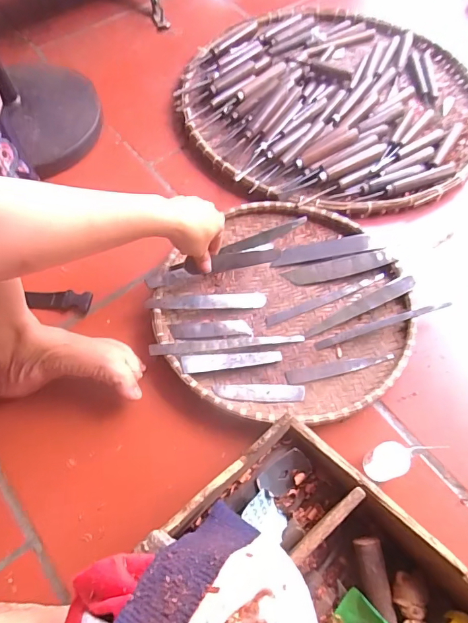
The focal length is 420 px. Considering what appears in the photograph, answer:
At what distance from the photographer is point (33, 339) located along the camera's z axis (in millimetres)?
465

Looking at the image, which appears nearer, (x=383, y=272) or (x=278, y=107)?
(x=383, y=272)

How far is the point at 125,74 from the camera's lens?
32.94 inches

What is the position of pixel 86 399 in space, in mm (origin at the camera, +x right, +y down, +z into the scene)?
(-182, 109, 513)

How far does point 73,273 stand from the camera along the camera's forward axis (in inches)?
24.09

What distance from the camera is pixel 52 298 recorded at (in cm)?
60.1

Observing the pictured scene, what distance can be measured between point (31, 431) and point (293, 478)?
32.0cm

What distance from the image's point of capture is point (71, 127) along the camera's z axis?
68.8cm

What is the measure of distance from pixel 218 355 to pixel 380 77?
61.4cm

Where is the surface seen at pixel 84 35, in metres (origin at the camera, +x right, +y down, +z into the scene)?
(-0.301, -0.556, 0.899)

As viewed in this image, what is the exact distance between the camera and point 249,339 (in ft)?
1.795

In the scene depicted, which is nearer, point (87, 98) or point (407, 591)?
point (407, 591)

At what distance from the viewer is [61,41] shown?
0.879 metres

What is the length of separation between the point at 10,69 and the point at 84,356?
0.588 metres

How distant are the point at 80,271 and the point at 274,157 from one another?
34.9cm

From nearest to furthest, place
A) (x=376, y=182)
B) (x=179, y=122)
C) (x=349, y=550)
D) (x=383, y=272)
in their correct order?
(x=349, y=550) < (x=383, y=272) < (x=376, y=182) < (x=179, y=122)

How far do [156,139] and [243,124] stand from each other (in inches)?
6.09

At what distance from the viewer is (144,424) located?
0.506m

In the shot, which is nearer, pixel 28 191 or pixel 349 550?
pixel 28 191

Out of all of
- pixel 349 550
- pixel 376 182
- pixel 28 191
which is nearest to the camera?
pixel 28 191

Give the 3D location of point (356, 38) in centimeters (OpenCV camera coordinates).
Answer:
(23.6, -52.3, 85.0)

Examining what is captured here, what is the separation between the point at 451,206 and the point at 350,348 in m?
0.305

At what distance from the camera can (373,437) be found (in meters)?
0.494
